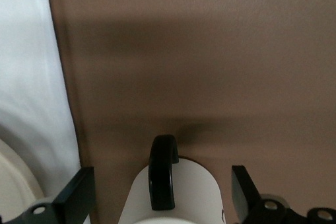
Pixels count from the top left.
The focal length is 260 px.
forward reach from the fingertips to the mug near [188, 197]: 0.025 m
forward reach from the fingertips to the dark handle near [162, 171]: 0.007 m
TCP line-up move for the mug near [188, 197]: Right by 0.018 m and down by 0.032 m
